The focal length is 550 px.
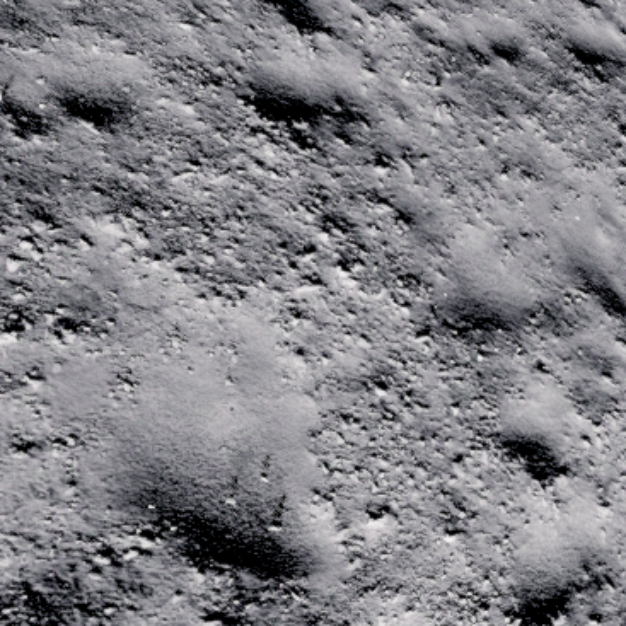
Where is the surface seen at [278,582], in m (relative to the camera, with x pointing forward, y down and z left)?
(3.10, 1.56, 0.19)

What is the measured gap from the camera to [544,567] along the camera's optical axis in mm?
3766

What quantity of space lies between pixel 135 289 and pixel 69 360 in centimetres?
56

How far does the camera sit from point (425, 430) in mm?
3770

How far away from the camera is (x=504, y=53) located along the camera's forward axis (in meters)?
5.60

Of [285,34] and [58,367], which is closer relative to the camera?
[58,367]

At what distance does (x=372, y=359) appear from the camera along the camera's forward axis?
12.5 feet

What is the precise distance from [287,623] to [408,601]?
803mm

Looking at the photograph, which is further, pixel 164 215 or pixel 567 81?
pixel 567 81

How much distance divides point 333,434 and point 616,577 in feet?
8.54

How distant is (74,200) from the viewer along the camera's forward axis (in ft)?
11.3

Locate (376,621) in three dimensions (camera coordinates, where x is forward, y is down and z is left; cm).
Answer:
(322, 189, -39)

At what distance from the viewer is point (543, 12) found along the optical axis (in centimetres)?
613

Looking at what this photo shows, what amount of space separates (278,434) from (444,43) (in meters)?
4.12

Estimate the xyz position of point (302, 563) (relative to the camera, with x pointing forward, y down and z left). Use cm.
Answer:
(318, 149, 5)

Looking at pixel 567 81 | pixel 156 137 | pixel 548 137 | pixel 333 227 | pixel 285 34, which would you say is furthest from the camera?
pixel 567 81

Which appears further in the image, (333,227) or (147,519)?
(333,227)

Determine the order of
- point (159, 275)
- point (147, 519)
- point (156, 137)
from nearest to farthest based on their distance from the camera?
point (147, 519) → point (159, 275) → point (156, 137)

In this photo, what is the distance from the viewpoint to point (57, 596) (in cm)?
273

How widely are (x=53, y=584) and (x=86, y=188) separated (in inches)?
87.2

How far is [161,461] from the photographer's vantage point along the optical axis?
3084 millimetres

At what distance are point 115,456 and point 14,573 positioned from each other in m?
0.68

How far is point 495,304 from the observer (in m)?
4.41
